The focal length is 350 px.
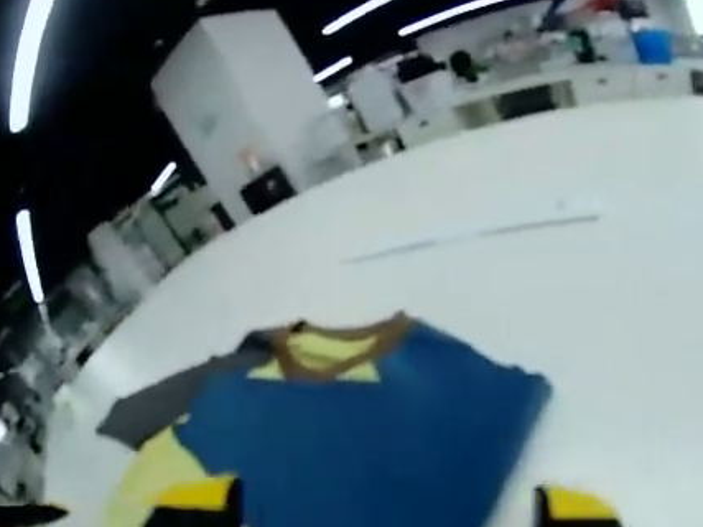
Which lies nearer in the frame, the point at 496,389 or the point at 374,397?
the point at 496,389

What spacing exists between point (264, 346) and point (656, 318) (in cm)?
32.7

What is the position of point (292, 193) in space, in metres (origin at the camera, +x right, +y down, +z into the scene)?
(-0.481, -0.576, 2.747)

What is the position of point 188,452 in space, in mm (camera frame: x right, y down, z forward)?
(-146, 155, 242)

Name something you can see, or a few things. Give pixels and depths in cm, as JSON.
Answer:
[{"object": "white cabinet", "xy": [251, 104], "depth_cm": 251.7}, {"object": "brown collar", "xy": [333, 335], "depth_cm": 28.1}, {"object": "blue panel", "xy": [367, 450], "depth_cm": 16.4}]

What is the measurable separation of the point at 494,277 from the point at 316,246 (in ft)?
1.160

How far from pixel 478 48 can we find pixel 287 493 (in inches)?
258.84

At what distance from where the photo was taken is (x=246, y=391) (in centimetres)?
27.9

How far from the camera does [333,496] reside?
146 millimetres

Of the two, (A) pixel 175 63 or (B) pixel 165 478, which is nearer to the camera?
(B) pixel 165 478

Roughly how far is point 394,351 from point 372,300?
0.095 m

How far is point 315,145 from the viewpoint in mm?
2746

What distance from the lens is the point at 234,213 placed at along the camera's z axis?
10.541ft

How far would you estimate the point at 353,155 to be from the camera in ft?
10.307

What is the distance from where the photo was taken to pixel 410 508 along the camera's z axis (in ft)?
0.400

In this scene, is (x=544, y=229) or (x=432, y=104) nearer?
(x=544, y=229)

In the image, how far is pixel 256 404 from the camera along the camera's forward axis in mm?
252

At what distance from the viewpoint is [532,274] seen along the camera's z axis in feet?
0.758
